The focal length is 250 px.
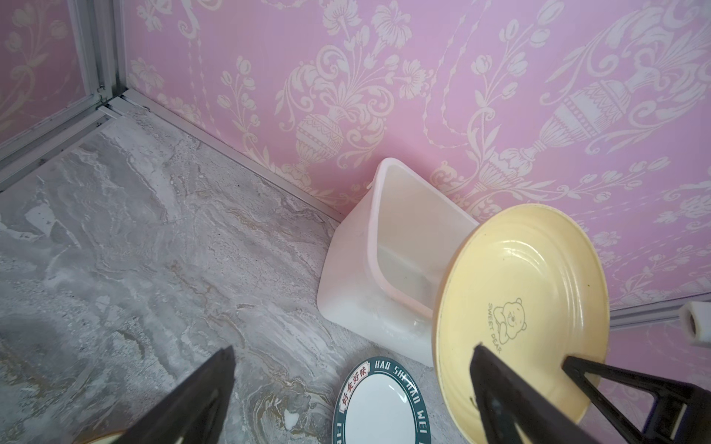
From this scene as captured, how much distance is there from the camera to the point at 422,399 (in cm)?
42.3

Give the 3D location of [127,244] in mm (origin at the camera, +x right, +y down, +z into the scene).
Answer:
(-276, 30, 305)

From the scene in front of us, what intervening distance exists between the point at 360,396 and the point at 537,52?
495mm

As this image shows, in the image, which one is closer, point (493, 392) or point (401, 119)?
point (493, 392)

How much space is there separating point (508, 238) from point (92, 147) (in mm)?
510

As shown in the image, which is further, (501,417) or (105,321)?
(105,321)

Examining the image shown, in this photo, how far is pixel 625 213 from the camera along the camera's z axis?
44.5 cm

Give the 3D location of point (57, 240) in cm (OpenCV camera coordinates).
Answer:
(-32.3, 2.3, 27.1)

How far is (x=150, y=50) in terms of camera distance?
0.376m

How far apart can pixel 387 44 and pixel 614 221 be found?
50.9 cm

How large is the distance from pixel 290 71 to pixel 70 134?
0.301m

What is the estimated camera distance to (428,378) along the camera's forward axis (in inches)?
18.67

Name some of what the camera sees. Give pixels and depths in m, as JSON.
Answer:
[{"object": "plastic bin", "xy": [346, 276], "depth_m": 0.333}, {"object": "bear plate", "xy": [520, 318], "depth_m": 0.237}]

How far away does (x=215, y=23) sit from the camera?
0.336 metres

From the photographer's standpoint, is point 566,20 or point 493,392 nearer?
point 493,392

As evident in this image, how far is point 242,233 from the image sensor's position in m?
0.393

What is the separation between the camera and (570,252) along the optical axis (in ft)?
0.795

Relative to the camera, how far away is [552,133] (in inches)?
14.45
